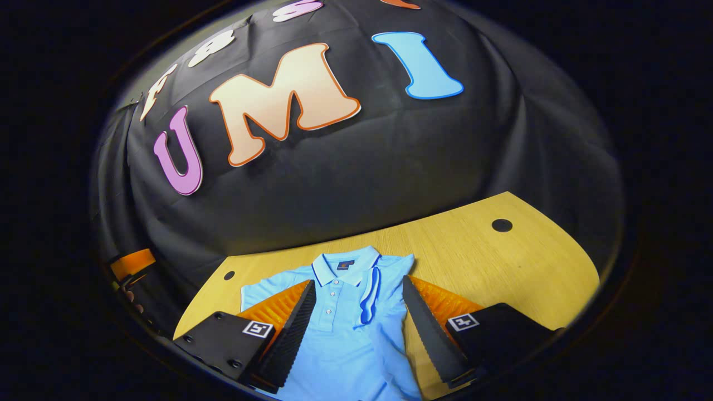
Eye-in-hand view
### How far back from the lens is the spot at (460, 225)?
About 38.3 centimeters.

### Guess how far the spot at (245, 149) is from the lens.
About 36.3 centimeters.

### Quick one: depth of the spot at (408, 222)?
About 48.5 centimeters.

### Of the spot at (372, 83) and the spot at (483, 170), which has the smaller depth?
The spot at (372, 83).

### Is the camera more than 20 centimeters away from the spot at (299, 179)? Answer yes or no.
Yes.

